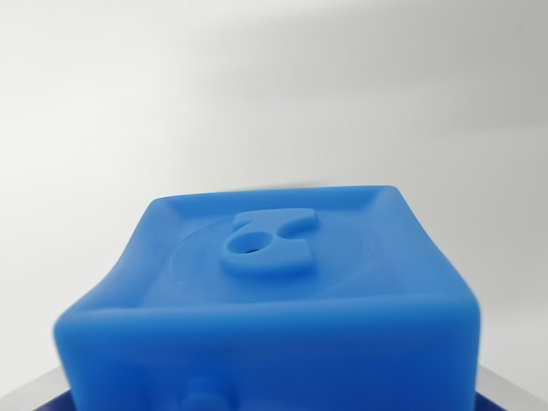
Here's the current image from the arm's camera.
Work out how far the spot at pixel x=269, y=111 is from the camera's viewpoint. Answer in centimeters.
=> 27.7 centimeters.
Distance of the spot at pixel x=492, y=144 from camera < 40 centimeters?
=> Yes.
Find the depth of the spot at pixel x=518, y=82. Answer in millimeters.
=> 267 millimeters.
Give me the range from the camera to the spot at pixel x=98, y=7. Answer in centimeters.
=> 26.4 centimeters.
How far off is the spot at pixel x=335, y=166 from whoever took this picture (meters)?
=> 0.284 meters.
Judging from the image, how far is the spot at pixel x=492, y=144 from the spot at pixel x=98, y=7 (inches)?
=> 8.8 inches.
